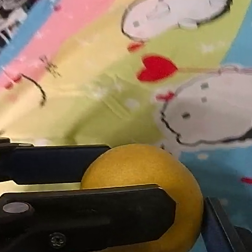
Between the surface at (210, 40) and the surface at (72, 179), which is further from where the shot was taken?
the surface at (210, 40)
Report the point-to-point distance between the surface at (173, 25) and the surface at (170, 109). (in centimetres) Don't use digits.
fifteen centimetres
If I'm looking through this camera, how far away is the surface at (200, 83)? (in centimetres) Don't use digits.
twenty-five centimetres
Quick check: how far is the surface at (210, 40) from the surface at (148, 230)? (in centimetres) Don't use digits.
twenty-seven centimetres
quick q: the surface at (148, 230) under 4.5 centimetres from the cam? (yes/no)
no
